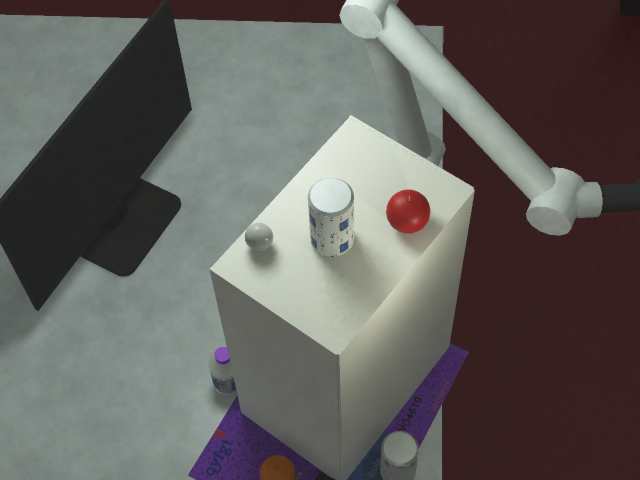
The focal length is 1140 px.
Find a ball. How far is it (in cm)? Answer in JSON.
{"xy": [259, 236], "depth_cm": 167.4}
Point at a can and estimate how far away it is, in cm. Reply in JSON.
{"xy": [399, 456], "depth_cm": 199.4}
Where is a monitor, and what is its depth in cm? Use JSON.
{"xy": [101, 170], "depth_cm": 220.2}
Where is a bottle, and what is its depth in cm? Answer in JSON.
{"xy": [222, 372], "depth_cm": 211.4}
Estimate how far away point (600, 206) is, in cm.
191.3
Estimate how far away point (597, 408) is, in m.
3.125
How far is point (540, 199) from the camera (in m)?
1.898
